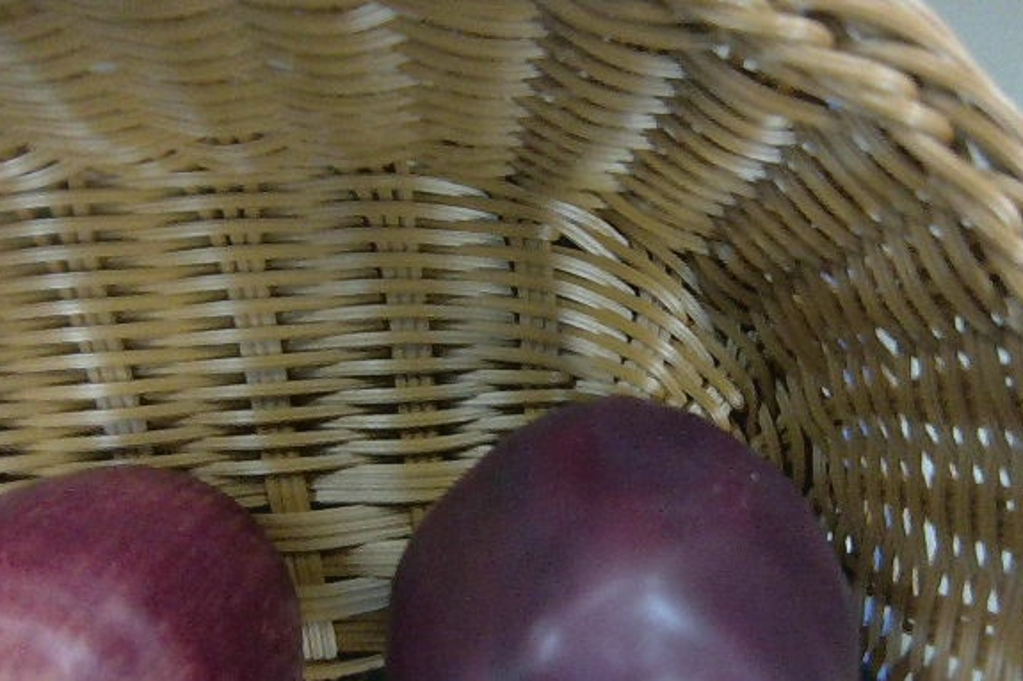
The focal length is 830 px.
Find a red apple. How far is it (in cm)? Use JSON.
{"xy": [625, 621], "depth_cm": 10.6}
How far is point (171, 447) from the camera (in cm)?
17.8
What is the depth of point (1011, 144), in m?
0.119
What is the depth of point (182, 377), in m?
0.174
